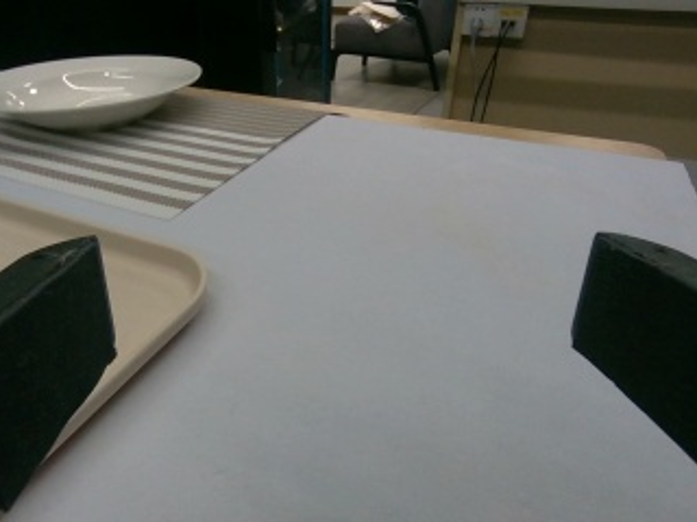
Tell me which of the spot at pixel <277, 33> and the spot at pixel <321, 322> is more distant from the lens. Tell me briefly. Probably the spot at pixel <277, 33>.
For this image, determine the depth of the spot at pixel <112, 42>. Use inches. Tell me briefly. Approximately 37.8 inches.
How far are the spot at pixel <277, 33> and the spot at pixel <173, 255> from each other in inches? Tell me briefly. Straight line: 55.8 inches.
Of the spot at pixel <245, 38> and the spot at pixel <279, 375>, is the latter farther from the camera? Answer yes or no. no
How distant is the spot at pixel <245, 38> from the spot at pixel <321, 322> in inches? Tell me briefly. About 53.0 inches.
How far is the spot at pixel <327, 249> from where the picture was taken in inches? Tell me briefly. The spot at pixel <327, 249> sits about 10.2 inches away.
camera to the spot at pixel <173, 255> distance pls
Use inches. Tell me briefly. It's about 9.0 inches away.
